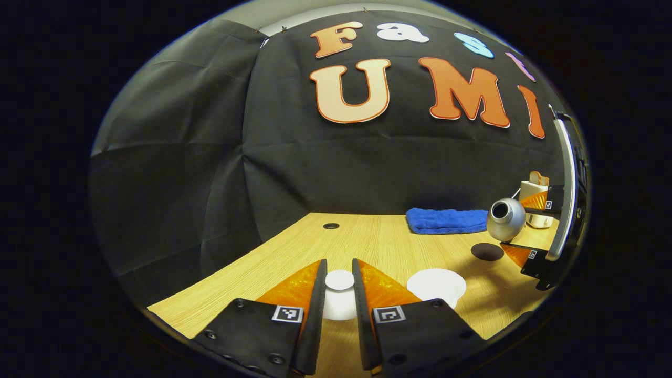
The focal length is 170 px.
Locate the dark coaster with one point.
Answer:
(487,252)

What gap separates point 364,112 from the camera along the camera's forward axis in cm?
54.7

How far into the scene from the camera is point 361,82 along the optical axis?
50.5cm

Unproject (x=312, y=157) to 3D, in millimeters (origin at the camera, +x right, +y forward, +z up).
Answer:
(-94, 644, 162)

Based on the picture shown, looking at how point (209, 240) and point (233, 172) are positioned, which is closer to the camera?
point (209, 240)

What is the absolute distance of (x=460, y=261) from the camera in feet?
0.888

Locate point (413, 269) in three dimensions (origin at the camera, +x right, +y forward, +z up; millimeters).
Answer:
(161, 289, -180)

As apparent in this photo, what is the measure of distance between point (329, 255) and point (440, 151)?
0.529 m

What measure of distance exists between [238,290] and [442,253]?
1.466ft

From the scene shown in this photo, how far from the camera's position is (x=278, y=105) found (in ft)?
1.901

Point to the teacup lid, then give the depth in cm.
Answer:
(339,299), 9.6 cm

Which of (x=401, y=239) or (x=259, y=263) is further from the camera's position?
(x=401, y=239)

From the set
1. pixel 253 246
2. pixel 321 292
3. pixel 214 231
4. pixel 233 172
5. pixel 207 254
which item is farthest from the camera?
pixel 253 246

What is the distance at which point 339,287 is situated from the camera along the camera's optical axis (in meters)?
0.102

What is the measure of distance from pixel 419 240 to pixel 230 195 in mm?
677

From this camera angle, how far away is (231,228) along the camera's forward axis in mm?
553

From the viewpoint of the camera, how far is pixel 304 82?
1.774ft

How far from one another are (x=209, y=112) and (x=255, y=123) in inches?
8.81

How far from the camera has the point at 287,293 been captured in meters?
0.085
